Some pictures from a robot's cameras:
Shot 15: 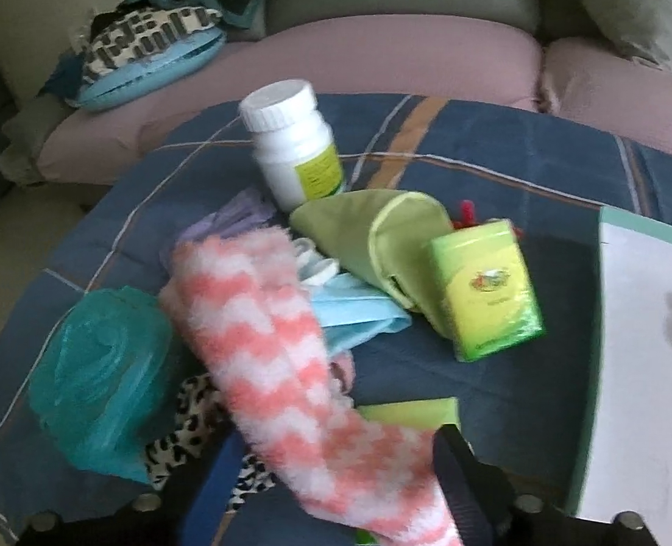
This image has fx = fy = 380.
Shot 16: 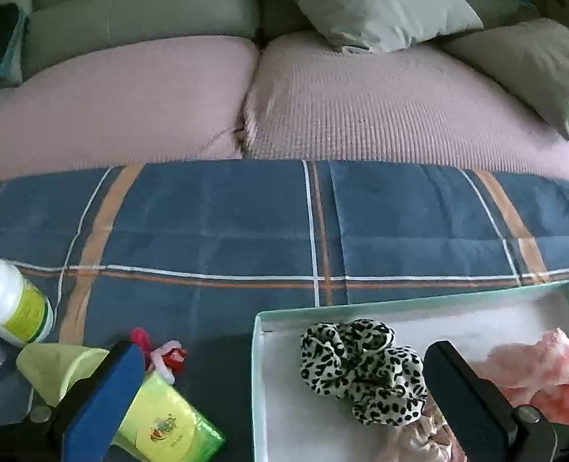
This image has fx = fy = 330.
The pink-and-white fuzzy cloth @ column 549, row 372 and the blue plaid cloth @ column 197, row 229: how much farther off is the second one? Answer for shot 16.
15.3cm.
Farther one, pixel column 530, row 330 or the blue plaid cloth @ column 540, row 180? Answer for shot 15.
The blue plaid cloth @ column 540, row 180.
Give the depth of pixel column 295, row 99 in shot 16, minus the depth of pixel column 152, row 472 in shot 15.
34.6cm.
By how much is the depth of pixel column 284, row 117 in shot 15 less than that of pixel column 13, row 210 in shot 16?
9.3cm.
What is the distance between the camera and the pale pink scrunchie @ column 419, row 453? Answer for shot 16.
15.4cm.
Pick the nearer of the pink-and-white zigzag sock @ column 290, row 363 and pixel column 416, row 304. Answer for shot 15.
The pink-and-white zigzag sock @ column 290, row 363.
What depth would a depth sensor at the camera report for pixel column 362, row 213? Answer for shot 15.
20.3cm.
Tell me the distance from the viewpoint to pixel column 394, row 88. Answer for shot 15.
43.6cm.
